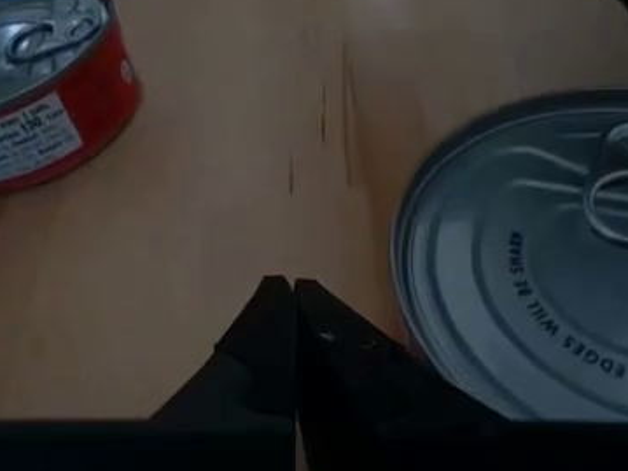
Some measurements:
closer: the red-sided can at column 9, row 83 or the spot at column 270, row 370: spot at column 270, row 370
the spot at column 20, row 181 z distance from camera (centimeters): 16.9
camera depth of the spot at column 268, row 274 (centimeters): 14.3
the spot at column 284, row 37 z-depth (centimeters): 21.2
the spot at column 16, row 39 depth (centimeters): 17.8
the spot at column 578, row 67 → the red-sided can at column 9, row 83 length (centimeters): 17.5
